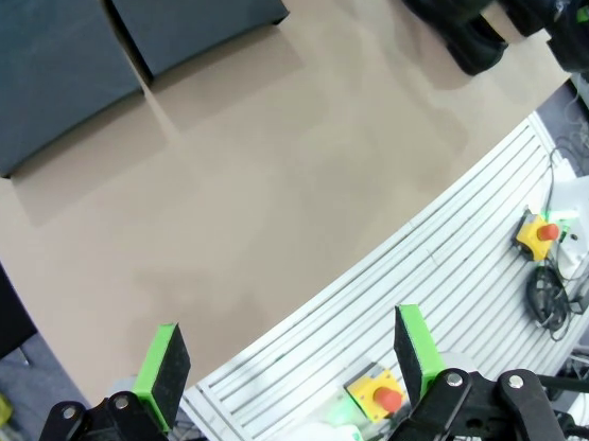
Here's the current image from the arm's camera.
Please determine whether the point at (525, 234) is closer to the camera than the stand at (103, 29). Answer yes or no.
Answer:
No
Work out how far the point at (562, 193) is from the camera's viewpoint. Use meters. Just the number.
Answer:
0.765
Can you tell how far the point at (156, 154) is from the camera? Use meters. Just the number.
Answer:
0.483
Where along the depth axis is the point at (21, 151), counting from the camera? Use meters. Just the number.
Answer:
0.377
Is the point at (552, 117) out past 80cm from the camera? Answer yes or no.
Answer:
Yes
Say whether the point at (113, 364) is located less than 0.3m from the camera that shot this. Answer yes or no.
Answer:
No
